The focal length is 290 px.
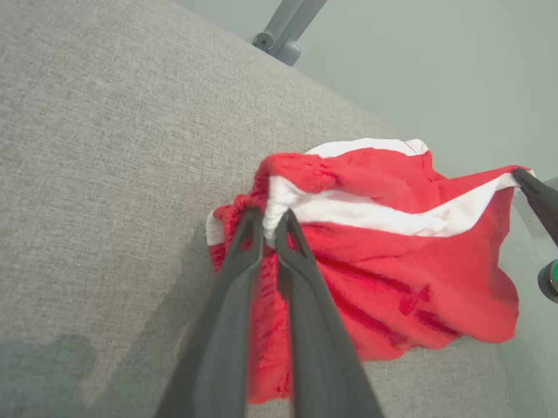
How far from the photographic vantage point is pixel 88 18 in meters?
0.164

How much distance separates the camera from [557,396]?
1.055ft

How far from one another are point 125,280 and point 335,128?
0.219m

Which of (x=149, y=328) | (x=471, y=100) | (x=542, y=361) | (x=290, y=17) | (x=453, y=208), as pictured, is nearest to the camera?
(x=149, y=328)

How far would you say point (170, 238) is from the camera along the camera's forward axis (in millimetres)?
138

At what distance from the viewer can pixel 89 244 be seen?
0.118 metres

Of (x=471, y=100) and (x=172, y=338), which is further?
(x=471, y=100)

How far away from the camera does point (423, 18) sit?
1.677 ft

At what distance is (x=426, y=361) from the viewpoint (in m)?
0.207

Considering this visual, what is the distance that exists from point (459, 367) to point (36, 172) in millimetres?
303

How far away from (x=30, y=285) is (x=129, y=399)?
5.9 cm

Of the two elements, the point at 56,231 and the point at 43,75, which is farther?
the point at 43,75

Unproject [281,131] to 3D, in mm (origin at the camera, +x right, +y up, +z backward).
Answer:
(1, 60, -219)

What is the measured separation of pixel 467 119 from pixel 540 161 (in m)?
0.340

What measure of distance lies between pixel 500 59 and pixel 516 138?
0.296 meters

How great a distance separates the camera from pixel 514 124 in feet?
2.403

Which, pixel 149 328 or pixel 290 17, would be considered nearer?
pixel 149 328

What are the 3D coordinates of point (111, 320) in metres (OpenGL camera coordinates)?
(-0.068, -0.046, -0.112)

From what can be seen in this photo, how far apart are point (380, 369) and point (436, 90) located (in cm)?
66.2

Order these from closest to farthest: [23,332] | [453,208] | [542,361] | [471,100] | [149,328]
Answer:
[23,332], [149,328], [453,208], [542,361], [471,100]

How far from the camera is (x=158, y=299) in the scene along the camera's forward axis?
0.411 feet

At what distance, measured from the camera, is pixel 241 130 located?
0.641 feet

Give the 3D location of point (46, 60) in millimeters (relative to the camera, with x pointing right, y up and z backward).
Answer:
(-123, 79, -137)
